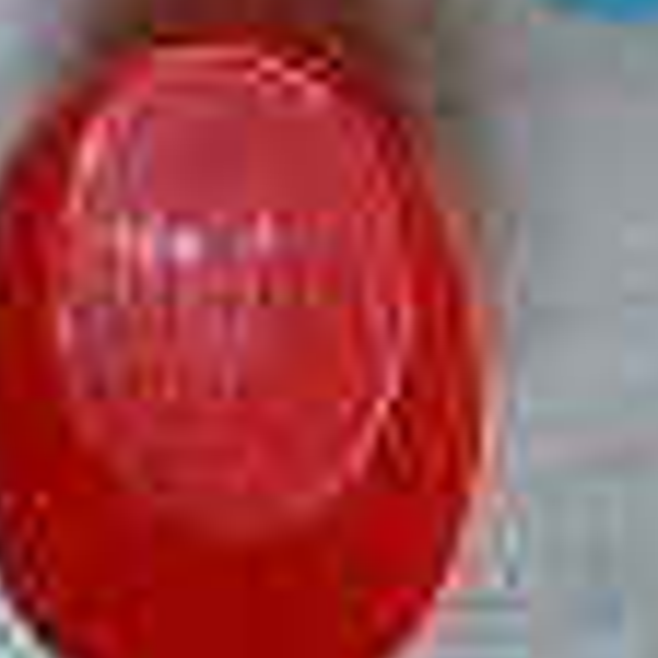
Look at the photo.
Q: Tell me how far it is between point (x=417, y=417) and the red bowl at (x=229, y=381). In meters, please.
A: 0.05 meters
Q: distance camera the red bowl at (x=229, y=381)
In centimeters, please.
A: 35 centimeters
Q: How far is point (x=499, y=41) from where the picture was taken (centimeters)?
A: 33 centimeters
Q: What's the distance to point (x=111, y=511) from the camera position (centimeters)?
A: 35 centimeters
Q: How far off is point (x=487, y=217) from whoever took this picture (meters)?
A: 0.34 meters
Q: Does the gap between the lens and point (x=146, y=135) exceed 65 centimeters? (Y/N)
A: N
